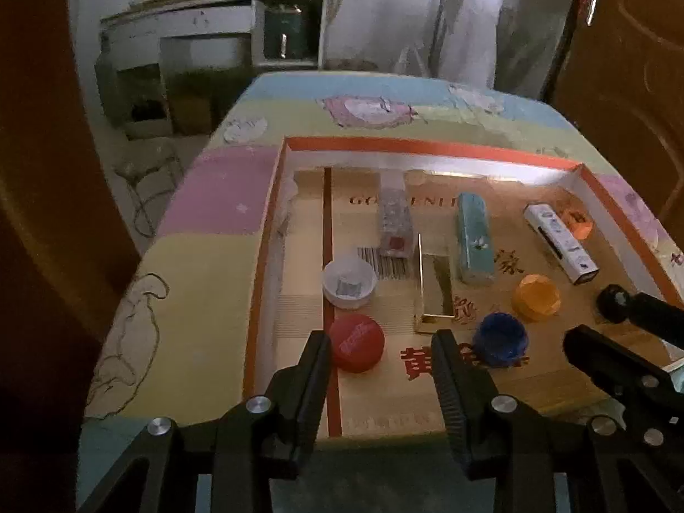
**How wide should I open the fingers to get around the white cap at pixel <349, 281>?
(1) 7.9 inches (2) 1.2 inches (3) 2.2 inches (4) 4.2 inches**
2

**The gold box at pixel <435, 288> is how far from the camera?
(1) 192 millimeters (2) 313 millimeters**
1

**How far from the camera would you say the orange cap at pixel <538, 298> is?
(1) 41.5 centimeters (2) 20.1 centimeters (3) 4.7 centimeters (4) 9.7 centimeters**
2

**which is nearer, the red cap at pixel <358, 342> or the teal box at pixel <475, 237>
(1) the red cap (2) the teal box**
1

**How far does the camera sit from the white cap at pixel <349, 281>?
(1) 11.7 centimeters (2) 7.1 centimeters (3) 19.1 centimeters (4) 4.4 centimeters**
3

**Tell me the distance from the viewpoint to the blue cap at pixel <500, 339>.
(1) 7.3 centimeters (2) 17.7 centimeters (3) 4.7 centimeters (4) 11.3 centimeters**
2

